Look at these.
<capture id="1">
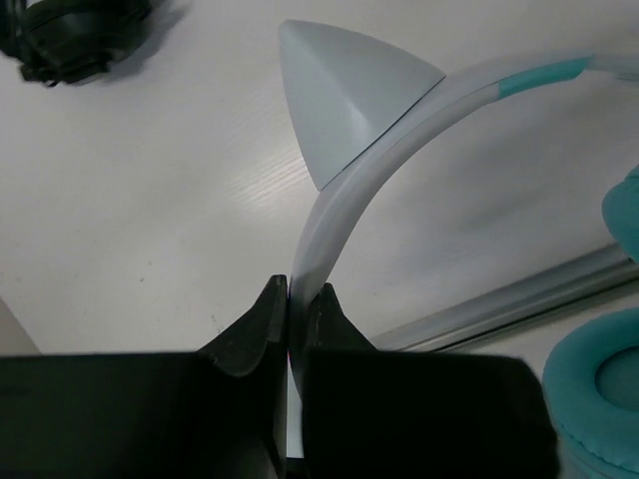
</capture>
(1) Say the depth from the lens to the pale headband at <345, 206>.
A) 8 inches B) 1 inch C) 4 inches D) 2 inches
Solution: C)
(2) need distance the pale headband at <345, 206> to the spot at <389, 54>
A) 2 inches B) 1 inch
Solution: A)
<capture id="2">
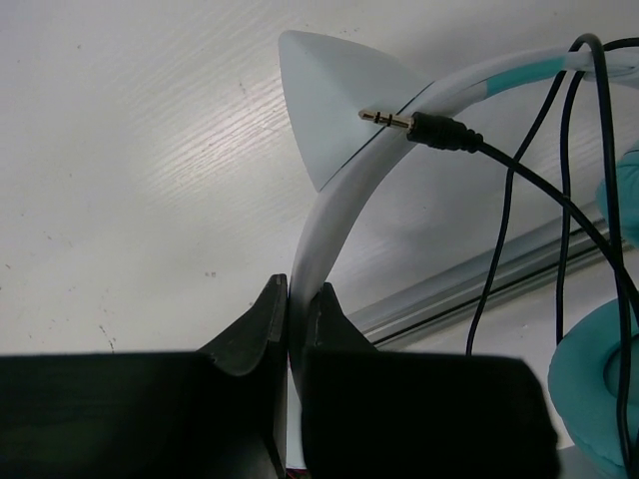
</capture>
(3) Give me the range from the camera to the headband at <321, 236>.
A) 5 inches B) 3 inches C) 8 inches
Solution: A)
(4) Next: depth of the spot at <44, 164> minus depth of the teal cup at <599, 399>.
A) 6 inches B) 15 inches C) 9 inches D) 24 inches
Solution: A)
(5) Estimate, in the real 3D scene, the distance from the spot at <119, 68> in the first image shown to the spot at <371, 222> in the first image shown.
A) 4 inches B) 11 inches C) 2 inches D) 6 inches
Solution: B)
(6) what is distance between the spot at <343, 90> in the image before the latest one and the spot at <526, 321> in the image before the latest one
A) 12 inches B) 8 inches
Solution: A)
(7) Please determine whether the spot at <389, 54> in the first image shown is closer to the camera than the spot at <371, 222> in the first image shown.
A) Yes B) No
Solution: A)
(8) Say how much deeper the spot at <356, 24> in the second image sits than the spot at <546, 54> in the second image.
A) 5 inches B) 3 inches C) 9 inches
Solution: A)
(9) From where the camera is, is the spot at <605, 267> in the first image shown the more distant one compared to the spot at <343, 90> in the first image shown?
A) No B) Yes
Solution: B)
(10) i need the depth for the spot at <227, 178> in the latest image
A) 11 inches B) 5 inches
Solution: A)
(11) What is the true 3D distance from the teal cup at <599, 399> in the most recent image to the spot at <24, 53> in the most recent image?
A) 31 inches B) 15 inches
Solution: B)
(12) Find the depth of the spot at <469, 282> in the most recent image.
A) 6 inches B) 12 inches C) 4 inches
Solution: B)
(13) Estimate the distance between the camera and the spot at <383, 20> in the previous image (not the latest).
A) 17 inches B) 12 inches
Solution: B)
